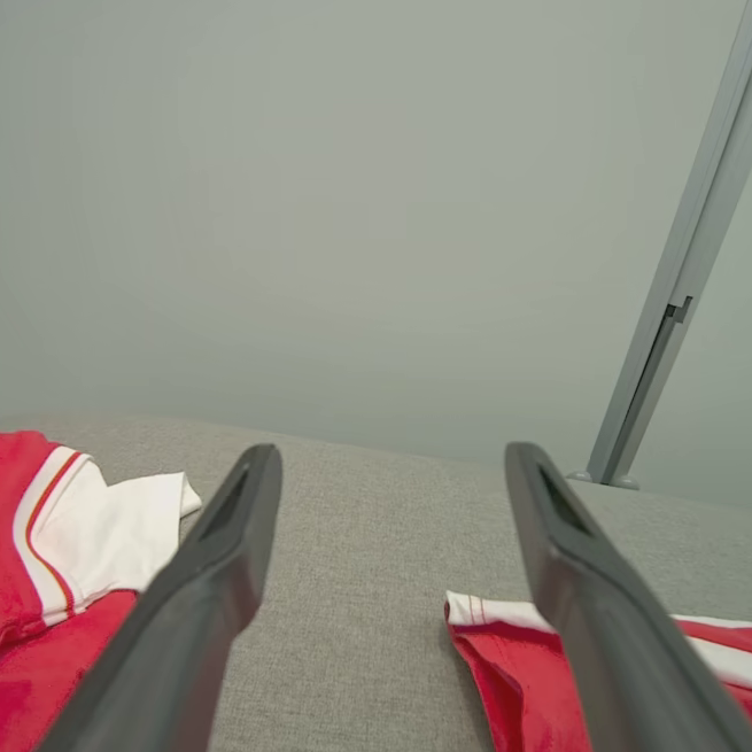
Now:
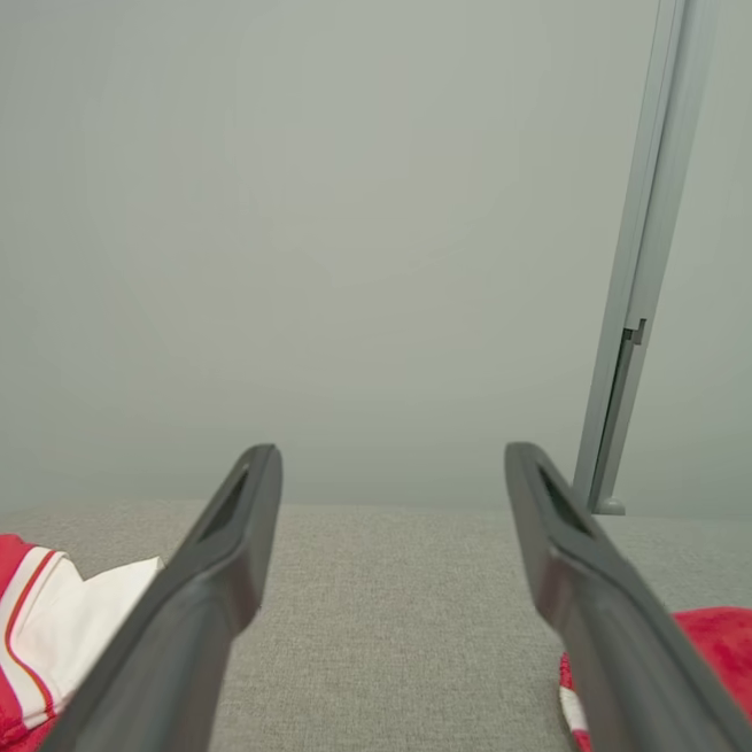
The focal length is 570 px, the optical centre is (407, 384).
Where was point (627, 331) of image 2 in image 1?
[671, 307]
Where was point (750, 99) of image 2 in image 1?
out of view
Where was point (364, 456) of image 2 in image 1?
[383, 402]
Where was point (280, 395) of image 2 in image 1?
[306, 330]
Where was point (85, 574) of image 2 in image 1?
[109, 480]
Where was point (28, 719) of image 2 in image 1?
[47, 615]
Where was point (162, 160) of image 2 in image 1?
[212, 68]
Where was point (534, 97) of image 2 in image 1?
[611, 47]
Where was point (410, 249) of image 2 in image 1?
[458, 195]
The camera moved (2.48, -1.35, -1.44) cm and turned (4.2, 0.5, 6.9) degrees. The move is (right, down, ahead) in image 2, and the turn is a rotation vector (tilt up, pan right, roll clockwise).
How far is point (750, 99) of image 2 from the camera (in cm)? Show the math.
Match in image 1: out of view, so can't triangulate
Estimated depth ~ 65.2 cm
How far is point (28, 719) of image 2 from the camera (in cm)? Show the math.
Match in image 1: (47, 615)
Lens distortion: too large to triangulate
Estimated depth ~ 23.5 cm
